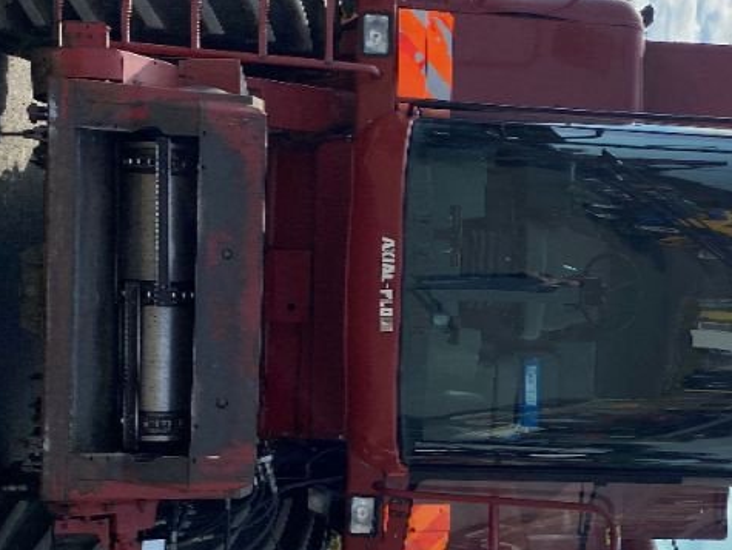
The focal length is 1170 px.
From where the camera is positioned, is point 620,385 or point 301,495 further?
point 301,495

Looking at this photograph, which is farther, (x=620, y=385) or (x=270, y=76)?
(x=270, y=76)

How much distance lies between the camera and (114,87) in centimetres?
465

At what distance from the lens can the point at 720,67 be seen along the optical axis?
5.87m

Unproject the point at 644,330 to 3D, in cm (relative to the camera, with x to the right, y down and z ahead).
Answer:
(115, 23, 475)

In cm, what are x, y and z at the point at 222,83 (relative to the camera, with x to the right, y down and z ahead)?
(-59, -79, 496)

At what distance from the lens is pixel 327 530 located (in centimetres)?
577

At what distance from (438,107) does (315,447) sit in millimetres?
1768

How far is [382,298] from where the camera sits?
15.8 feet

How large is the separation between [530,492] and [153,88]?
252 cm

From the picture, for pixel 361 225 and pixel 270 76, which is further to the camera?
pixel 270 76

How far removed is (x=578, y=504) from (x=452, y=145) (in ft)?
5.53

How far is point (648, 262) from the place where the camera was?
476 centimetres

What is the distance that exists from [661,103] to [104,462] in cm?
322

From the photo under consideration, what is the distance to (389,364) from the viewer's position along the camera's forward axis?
4816mm

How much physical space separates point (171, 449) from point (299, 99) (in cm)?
177

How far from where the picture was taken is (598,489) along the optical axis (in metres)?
5.69

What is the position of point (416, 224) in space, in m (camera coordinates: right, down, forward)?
(0.21, -0.21, 4.87)

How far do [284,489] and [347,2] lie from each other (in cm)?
266

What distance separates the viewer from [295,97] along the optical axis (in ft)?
18.0

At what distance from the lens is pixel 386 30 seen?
537 centimetres
